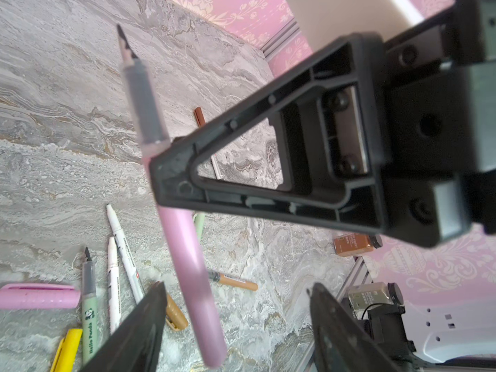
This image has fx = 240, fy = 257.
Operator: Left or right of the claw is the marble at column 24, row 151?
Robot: left
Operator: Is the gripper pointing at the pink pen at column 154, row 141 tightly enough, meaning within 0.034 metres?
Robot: no
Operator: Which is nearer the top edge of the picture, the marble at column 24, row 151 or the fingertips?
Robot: the marble at column 24, row 151
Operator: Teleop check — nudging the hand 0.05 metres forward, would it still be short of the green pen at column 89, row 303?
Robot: yes
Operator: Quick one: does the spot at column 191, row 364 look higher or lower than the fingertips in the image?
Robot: lower
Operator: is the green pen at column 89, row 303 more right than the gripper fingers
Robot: no
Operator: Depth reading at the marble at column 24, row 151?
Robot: 0.230 metres
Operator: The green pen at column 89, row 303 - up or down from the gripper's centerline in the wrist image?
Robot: down
